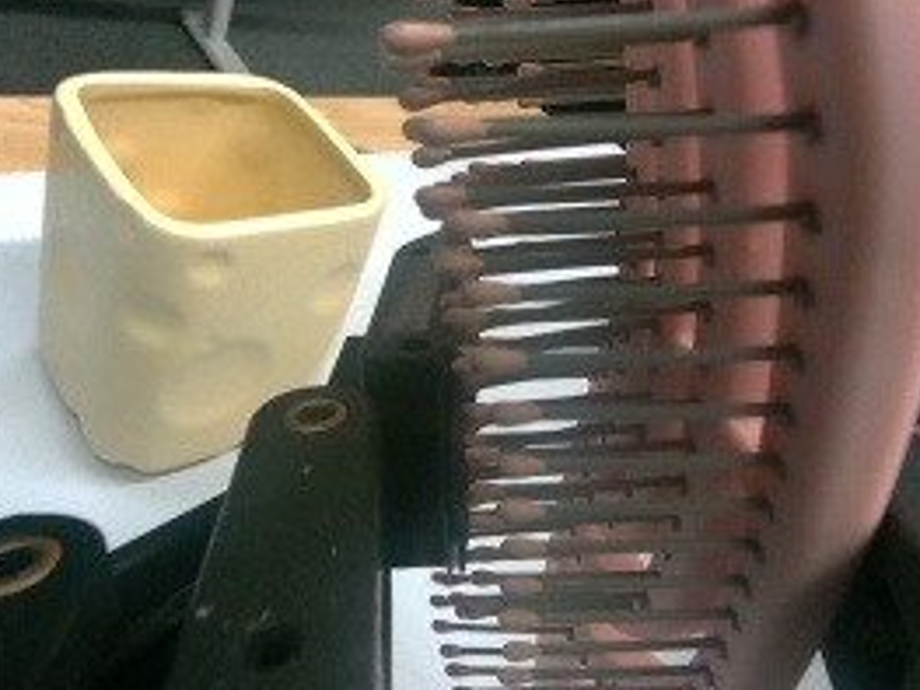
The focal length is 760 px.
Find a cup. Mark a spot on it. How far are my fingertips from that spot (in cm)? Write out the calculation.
Where the fingertips would meet: pixel (561, 321), depth ≈ 11.4 cm
Cup: pixel (211, 190), depth ≈ 28.3 cm
Forward = object depth - fingertip depth = 28.3 - 11.4 = 16.9 cm
Right of the fingertips ≈ -11.6 cm
Down from the fingertips ≈ -3.7 cm
Distance = sqrt(forward^2 + right^2 + down^2) = sqrt(16.9^2 + (-11.6)^2 + (-3.7)^2) = 20.8 cm
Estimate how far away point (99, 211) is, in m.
0.205
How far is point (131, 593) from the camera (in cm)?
6.2
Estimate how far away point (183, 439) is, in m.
0.249
